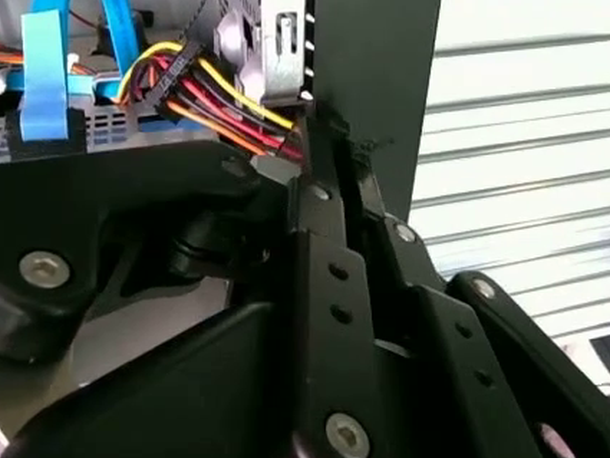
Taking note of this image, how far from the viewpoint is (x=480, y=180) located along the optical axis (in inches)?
17.21

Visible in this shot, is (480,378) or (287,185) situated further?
(287,185)

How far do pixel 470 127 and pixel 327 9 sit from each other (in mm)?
282

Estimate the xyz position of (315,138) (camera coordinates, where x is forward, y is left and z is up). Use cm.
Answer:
(14.2, -0.2, 2.3)

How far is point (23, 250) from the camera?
0.071 m

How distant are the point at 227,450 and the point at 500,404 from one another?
1.58 inches

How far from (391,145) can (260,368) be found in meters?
0.111

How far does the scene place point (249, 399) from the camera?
0.238 feet

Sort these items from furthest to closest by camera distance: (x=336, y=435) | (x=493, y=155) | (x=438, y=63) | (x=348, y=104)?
(x=493, y=155)
(x=438, y=63)
(x=348, y=104)
(x=336, y=435)

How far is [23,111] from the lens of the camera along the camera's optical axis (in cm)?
10.2

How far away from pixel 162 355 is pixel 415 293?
48mm

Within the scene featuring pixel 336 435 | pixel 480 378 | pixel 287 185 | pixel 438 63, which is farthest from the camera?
pixel 438 63

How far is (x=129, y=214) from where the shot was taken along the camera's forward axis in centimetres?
9.1

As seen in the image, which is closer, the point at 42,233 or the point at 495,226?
the point at 42,233

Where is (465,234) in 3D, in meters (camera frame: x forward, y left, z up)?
(0.468, -0.130, -0.004)

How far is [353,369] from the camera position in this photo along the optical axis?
76mm

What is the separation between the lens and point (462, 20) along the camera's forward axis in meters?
0.350

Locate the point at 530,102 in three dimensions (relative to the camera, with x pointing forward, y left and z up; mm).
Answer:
(404, -159, 90)

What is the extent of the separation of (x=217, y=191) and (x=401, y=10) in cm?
8.0

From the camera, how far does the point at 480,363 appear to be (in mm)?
88

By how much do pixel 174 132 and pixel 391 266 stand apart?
0.398 ft

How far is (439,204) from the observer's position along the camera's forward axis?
44.2 centimetres
